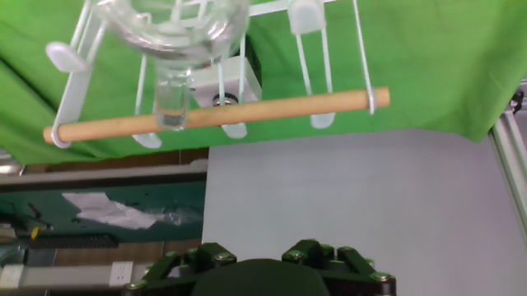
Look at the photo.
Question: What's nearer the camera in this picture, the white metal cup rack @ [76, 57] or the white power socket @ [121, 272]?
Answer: the white metal cup rack

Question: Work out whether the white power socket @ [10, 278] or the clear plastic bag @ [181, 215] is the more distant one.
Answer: the white power socket

